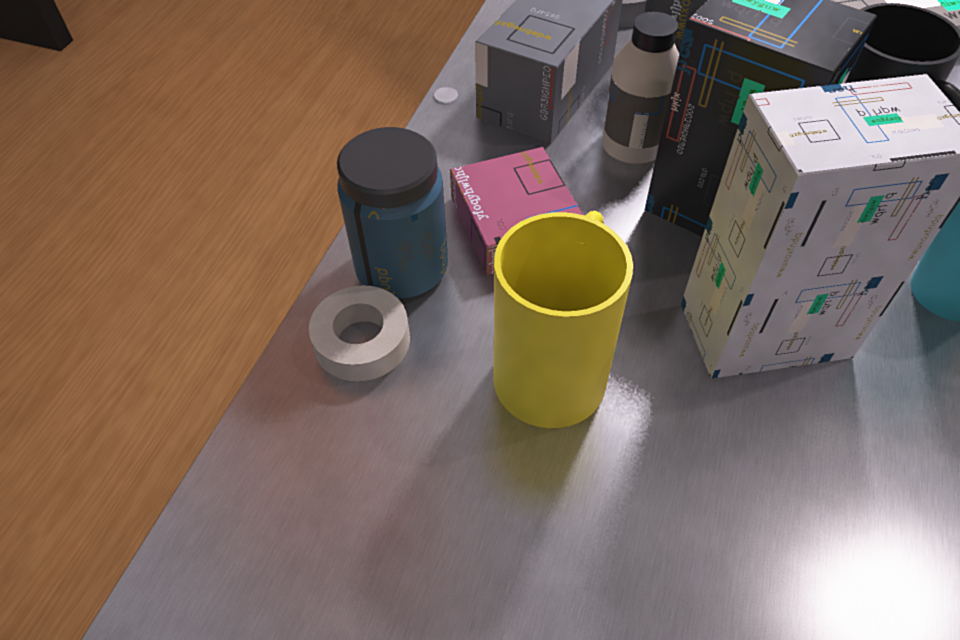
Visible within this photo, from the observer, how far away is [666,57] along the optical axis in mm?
528

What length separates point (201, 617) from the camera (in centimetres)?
38.7

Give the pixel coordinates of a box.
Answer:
(820,220)

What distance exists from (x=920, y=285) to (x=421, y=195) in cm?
33.4

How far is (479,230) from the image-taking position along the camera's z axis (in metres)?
0.51

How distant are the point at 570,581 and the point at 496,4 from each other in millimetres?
554

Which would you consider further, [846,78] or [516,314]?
[846,78]

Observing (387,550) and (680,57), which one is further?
(680,57)

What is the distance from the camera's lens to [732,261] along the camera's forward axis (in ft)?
1.37

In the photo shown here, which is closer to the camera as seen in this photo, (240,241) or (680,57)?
(680,57)

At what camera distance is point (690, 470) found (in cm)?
43.4

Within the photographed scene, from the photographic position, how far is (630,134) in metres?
0.57

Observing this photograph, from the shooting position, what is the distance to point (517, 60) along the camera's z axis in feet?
1.85

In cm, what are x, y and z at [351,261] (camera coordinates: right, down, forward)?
(-9.0, -4.1, 53.3)

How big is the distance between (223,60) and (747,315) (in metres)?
1.87

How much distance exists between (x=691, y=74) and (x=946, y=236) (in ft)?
0.61

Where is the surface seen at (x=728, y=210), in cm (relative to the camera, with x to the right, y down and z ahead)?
(13.6, -6.0, 41.3)

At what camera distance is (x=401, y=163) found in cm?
44.5
